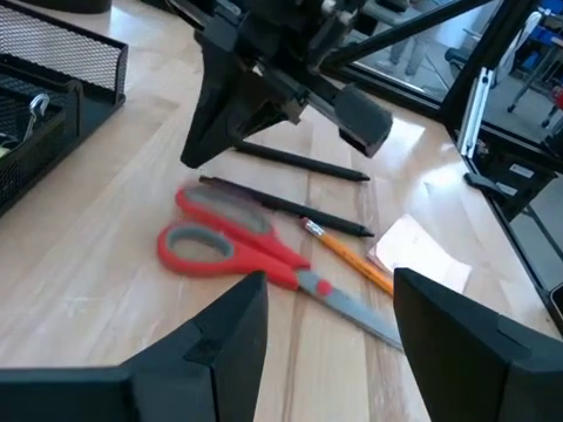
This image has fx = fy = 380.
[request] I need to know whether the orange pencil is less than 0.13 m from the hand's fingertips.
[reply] no
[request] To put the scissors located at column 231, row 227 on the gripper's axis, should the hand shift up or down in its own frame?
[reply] down
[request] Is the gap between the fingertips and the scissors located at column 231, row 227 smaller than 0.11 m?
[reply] no
